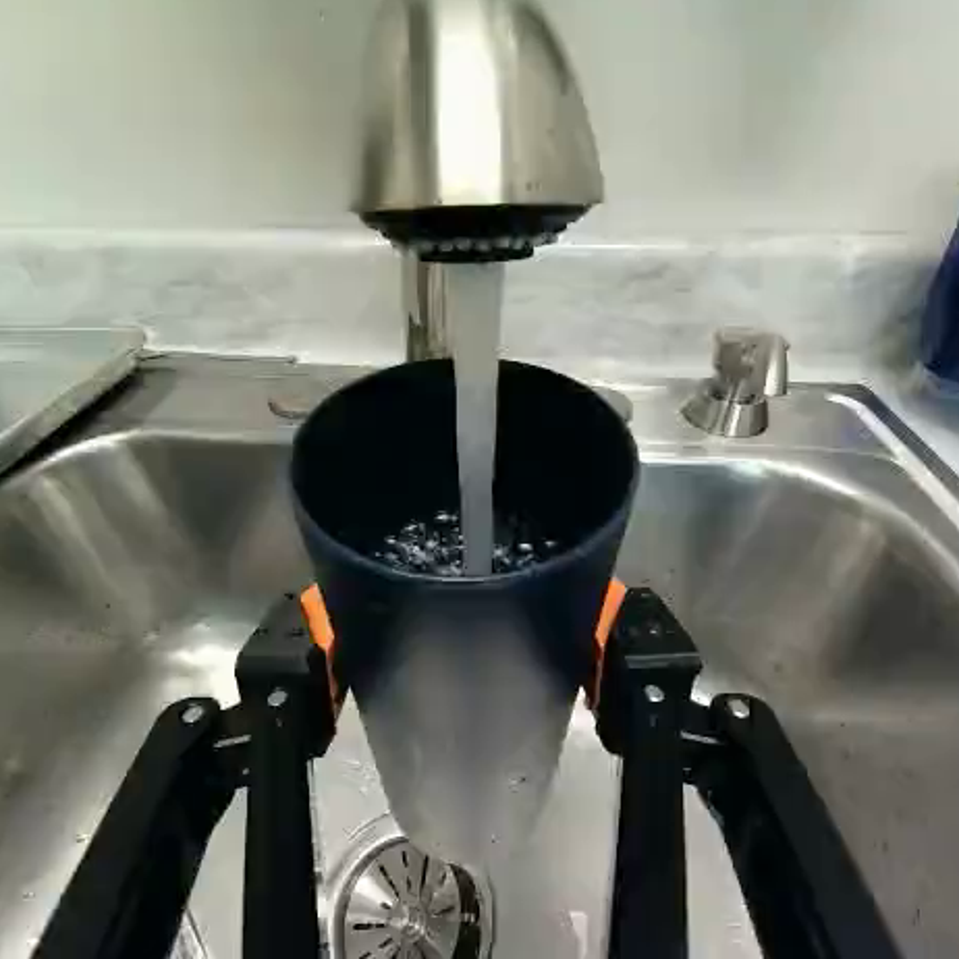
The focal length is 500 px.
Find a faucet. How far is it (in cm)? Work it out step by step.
Location: (729, 403)
Endpoints: (719, 434), (764, 332)
Span in pixels = sqrt((764 - 719)**2 + (434 - 332)**2) = 111 px
Real span ~ 6.7 cm
Distance = focal length * real span / span in pixels = 500 * 6.7 / 111 = 30.2 cm
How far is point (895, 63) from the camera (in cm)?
29.7
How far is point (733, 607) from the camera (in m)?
0.35
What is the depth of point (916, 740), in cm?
24.6
